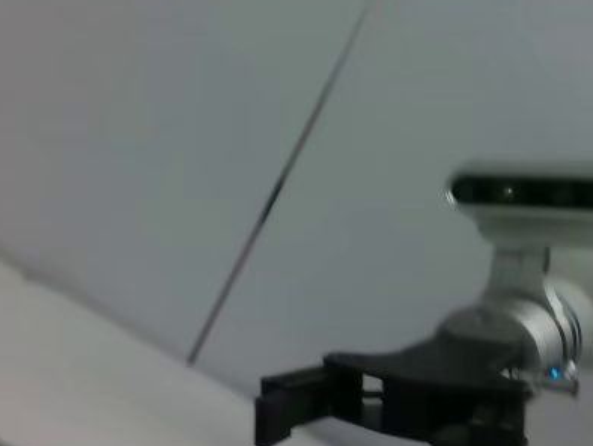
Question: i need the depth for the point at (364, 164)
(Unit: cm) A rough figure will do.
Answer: 89 cm.

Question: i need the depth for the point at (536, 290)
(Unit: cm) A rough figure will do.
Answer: 55 cm.

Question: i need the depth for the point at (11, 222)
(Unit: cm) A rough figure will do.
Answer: 97 cm.

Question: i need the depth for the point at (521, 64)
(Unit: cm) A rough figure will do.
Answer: 87 cm.

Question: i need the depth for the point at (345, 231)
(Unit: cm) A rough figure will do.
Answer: 89 cm.

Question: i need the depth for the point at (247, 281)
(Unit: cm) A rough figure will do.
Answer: 92 cm.

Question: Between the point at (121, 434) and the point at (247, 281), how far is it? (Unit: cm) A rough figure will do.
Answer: 28 cm.

